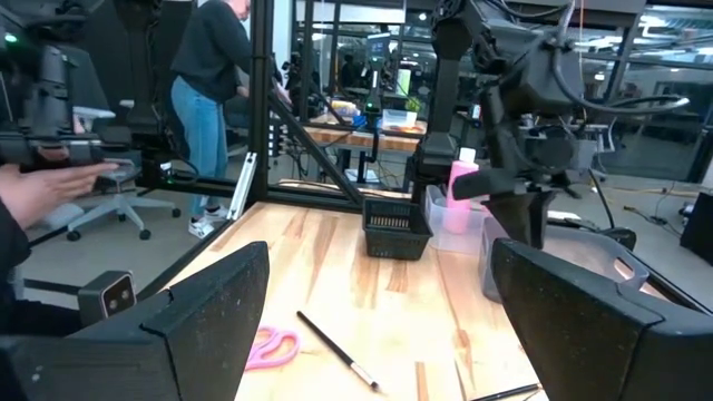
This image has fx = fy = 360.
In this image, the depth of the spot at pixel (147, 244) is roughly 91.8 in.
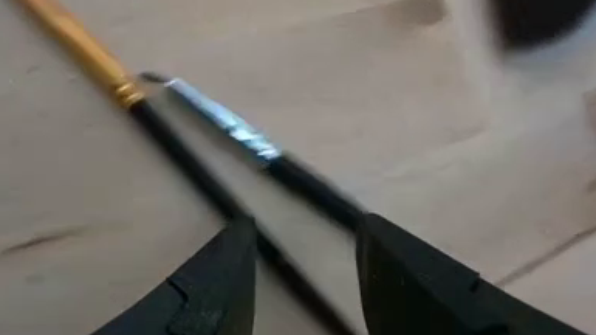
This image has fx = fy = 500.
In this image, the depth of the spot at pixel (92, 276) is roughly 3.9 in.
